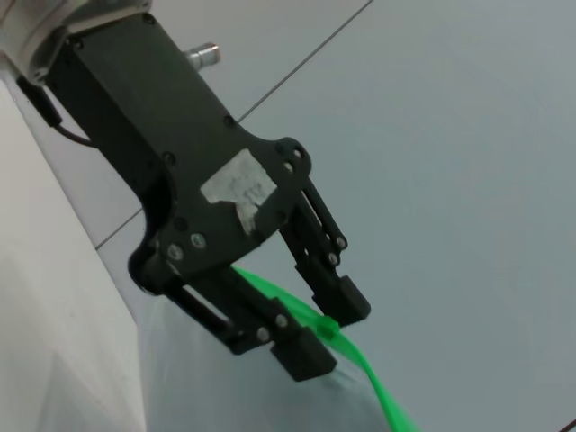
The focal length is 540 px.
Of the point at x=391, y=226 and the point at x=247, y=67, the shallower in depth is the point at x=391, y=226.
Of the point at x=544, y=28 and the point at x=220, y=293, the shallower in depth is the point at x=220, y=293.
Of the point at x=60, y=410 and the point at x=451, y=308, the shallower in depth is the point at x=60, y=410.
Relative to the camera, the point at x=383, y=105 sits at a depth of 54.6 cm.
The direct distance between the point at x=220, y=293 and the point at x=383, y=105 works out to 41.6 cm.
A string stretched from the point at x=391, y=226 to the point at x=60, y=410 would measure 30.9 cm.
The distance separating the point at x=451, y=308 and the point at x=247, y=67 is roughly 34.3 cm.
